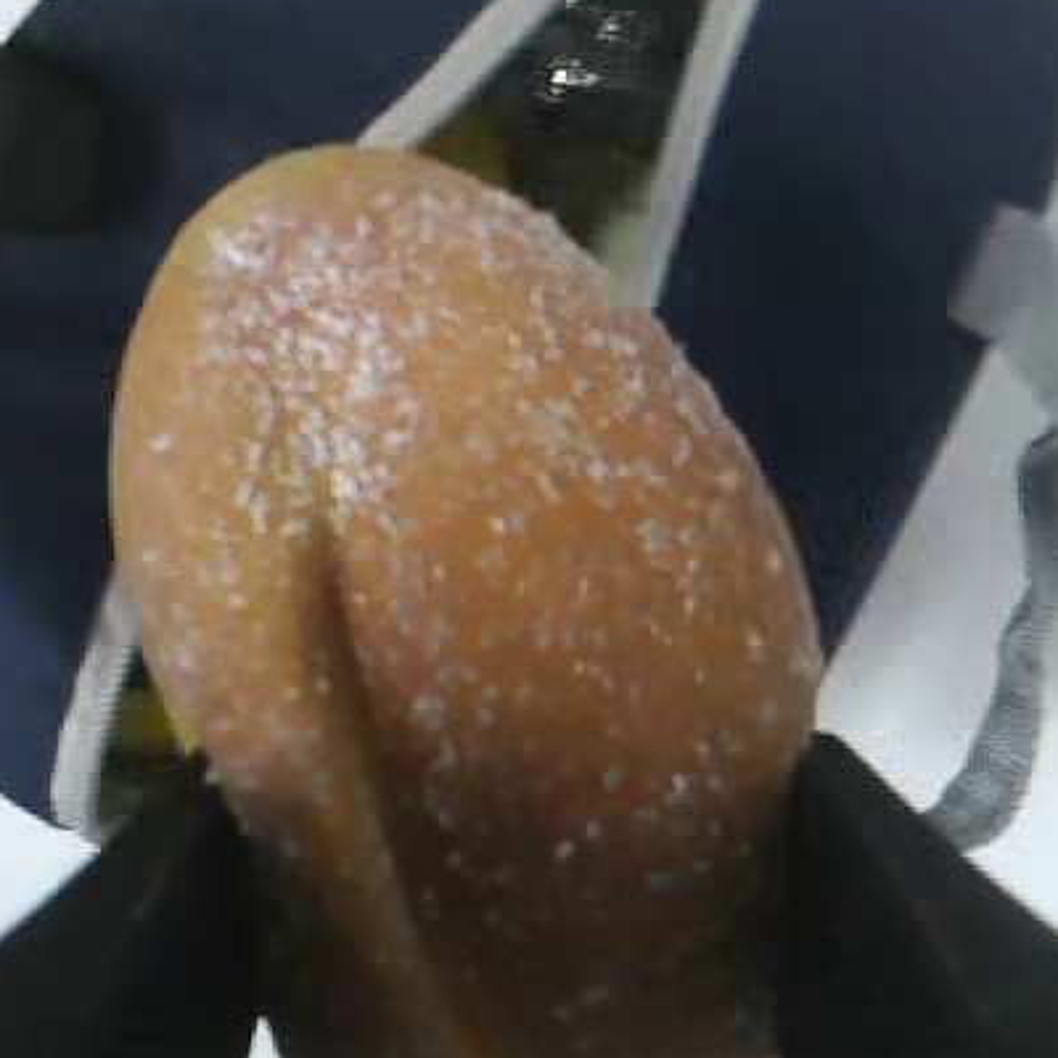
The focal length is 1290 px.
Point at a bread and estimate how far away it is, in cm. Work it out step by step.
Pixel: (456, 551)
Opposite edges: (221, 776), (802, 580)
Span in pixels = √((802 − 221)² + (776 − 580)²) = 613 px
Actual span ≈ 5.2 cm
Distance from the camera = focal length × actual span ÷ span in pixels = 1290 × 5.2 ÷ 613 = 10.9 cm
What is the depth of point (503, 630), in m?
0.10
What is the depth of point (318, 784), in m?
0.10
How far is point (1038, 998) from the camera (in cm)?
7.7
